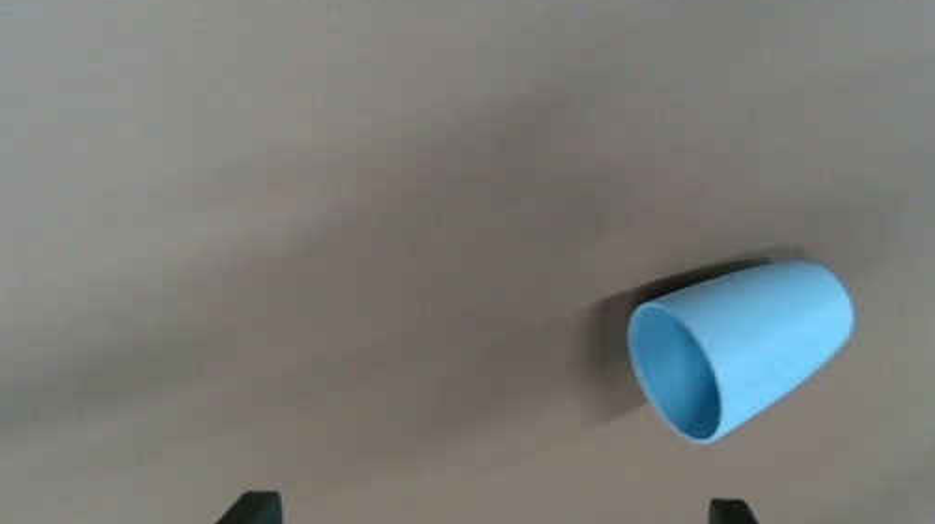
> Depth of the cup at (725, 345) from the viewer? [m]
0.349 m
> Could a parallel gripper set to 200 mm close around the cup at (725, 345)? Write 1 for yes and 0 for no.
1
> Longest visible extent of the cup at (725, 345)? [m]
0.122 m
